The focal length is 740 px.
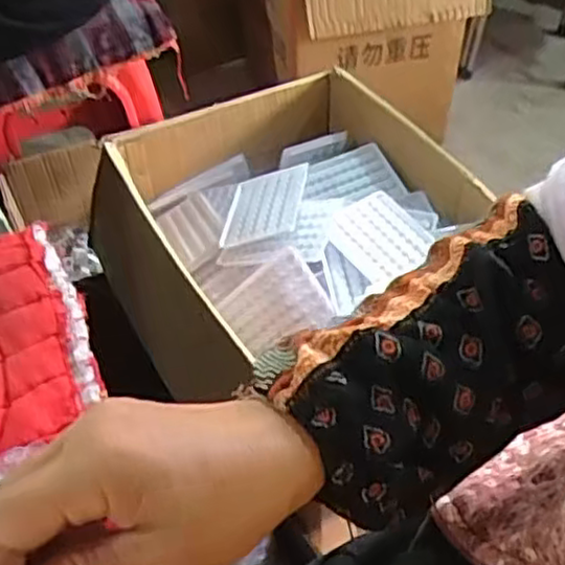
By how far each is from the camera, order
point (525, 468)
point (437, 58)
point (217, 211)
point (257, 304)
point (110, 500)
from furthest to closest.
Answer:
point (437, 58) > point (217, 211) > point (257, 304) > point (525, 468) > point (110, 500)

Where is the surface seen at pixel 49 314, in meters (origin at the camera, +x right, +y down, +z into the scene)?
(-0.122, 0.018, 0.400)

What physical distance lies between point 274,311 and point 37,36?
2.030ft

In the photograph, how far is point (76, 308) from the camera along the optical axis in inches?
16.09

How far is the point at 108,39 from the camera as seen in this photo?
3.866 feet

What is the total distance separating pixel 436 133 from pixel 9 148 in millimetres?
1033

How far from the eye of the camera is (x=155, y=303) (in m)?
0.811

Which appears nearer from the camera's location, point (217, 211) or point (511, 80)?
point (217, 211)

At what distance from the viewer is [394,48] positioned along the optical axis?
60.18 inches

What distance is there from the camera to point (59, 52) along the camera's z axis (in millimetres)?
1160

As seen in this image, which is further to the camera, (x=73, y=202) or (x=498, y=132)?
(x=498, y=132)

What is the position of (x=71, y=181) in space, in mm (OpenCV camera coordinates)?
(-338, -158, 1247)

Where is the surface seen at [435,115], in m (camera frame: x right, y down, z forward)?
(0.375, -0.400, 1.830)

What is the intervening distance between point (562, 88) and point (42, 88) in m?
1.347

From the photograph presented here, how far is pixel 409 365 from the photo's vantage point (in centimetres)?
29.5

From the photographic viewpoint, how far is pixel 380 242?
0.808 m

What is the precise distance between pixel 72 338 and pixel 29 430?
0.058m

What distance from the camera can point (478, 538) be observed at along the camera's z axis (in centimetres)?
35.7

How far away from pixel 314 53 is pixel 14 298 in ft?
3.806

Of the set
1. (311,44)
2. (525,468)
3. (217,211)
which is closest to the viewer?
(525,468)

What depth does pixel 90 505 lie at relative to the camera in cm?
24.3

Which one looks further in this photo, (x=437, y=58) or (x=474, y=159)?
(x=474, y=159)

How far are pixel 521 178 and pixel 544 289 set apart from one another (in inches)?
67.33
